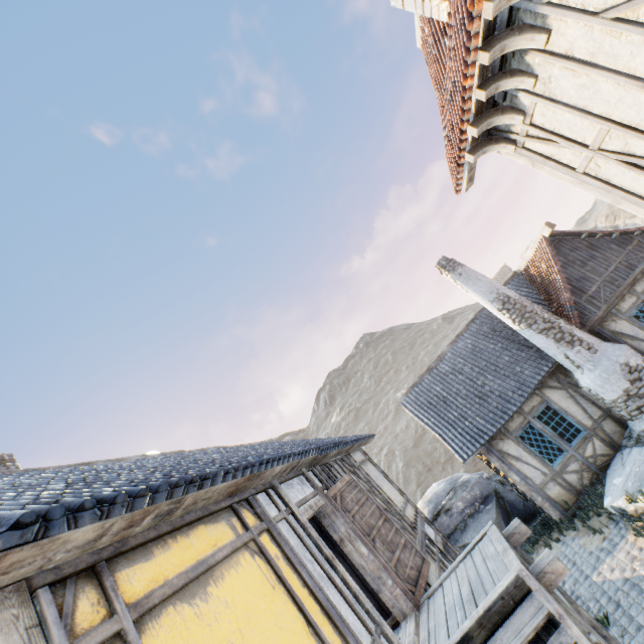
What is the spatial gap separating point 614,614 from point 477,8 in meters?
10.2

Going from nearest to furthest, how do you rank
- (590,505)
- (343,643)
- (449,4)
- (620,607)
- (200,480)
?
(200,480) < (343,643) < (449,4) < (620,607) < (590,505)

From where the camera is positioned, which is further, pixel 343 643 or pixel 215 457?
pixel 215 457

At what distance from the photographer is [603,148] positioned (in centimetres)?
395

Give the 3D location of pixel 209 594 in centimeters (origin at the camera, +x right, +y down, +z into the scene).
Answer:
(-97, 235, 278)

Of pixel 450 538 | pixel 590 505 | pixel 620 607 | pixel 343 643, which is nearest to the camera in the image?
pixel 343 643

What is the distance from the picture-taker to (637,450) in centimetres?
866

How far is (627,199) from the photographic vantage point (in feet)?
13.9

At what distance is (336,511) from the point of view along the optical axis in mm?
5887

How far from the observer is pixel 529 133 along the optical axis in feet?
14.8

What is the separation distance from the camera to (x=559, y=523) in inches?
374

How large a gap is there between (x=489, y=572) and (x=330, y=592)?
2.10 m

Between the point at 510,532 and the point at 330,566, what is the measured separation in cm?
280

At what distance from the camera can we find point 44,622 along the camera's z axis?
6.08 feet

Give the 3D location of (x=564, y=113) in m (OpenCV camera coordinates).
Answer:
(2.96, -2.55, 3.93)

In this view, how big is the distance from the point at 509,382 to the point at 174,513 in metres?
11.5

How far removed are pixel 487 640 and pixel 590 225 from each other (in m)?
70.8

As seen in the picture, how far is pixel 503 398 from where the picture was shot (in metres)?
11.0

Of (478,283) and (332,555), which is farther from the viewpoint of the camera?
(478,283)

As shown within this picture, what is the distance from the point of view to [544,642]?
3.45m

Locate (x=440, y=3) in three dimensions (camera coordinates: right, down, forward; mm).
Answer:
(1675, -4513, 4562)

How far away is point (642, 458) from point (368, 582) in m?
7.98

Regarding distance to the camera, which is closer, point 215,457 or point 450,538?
point 215,457
